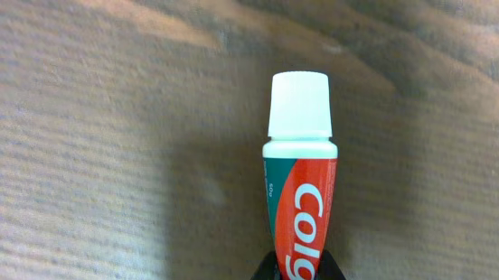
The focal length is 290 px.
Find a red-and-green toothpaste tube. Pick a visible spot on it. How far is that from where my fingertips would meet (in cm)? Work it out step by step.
Where the fingertips would meet: pixel (288, 267), depth ~ 9.5 cm
Red-and-green toothpaste tube: pixel (300, 152), depth ~ 7.3 cm
Forward = object depth - fingertip depth = 7.3 - 9.5 = -2.2 cm
Right of the fingertips ~ 0.3 cm
Down from the fingertips ~ -3.6 cm
Straight-line distance = sqrt(forward**2 + right**2 + down**2) = sqrt((-2.2)**2 + 0.3**2 + (-3.6)**2) = 4.2 cm
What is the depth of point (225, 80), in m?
0.10
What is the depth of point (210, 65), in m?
0.10
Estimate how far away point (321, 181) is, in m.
0.07
